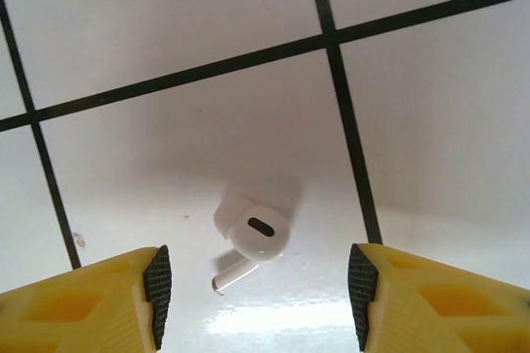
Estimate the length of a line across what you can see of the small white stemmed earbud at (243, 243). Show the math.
True size ≈ 1.6 cm
Edge pixels: (232, 225), (258, 267)
Size in the image = √((258 - 232)² + (267 - 225)²) = 49 px
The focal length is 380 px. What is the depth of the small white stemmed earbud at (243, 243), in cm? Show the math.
Distance from the camera = focal length × true size / size in the image = 380 × 1.6 / 49 = 12.4 cm
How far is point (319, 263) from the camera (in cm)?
11.4
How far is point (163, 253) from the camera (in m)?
0.090
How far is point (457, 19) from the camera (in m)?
0.098
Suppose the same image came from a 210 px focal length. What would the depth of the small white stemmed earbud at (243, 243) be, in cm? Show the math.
Distance from the camera = focal length × true size / size in the image = 210 × 1.6 / 49 = 6.9 cm
